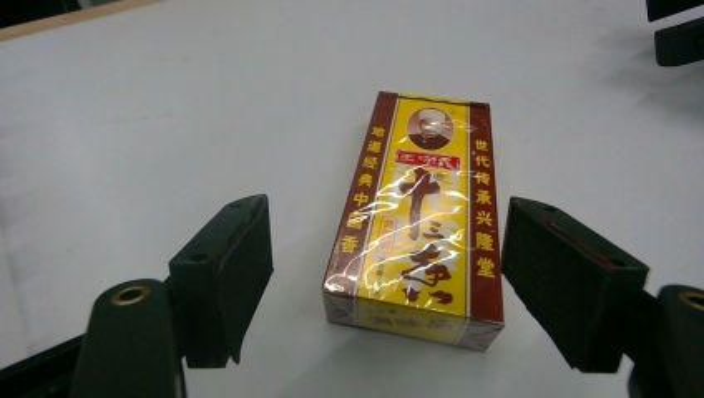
gripper opening for the yellow-and-brown box	2.2 inches
the yellow-and-brown box z-depth	4.6 inches
